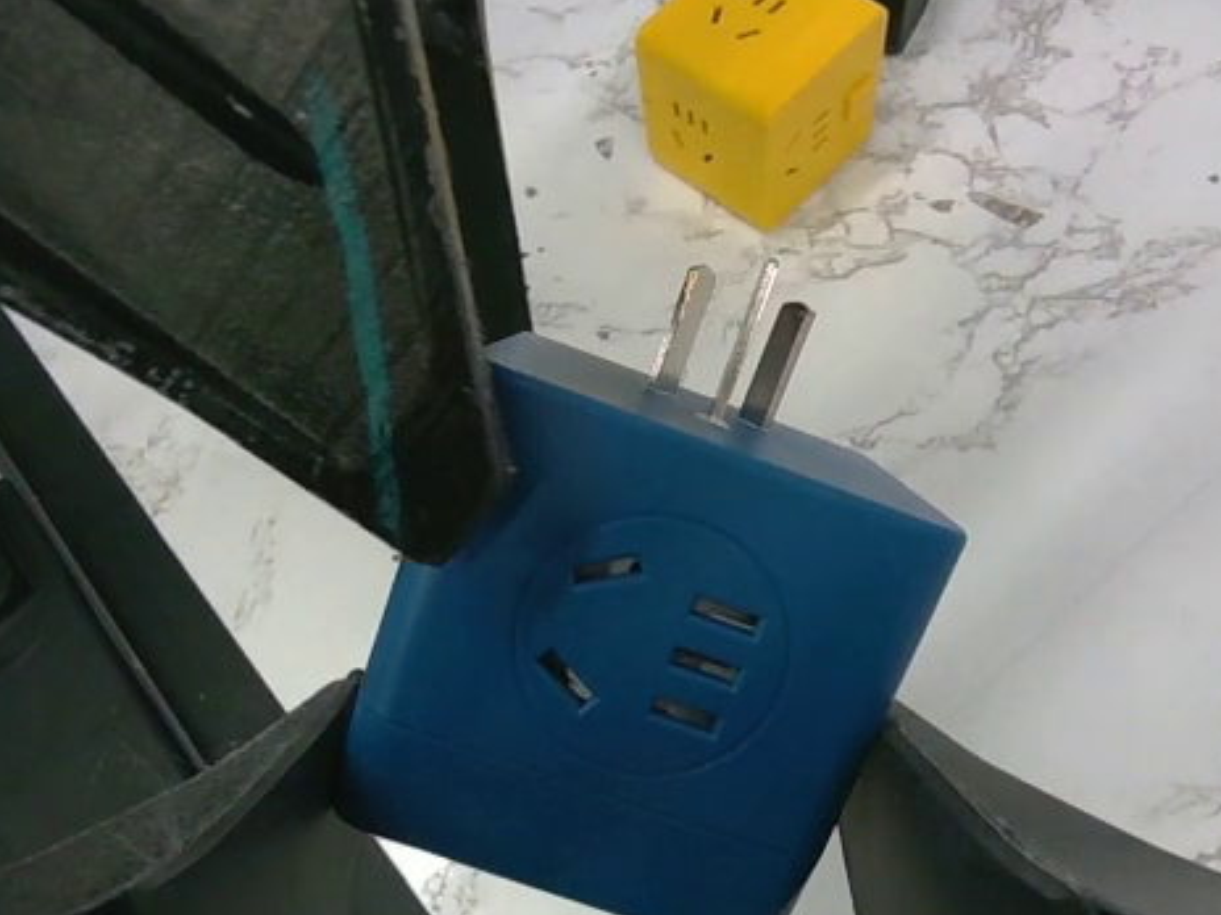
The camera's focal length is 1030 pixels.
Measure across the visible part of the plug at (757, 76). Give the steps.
True size: about 8.5 cm
Endpoints: (658, 12), (861, 144)
Size in pixels = sqrt((861 - 658)^2 + (144 - 12)^2) = 242 px
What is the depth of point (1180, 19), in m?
0.378
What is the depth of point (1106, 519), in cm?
31.5
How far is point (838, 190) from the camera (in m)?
0.371
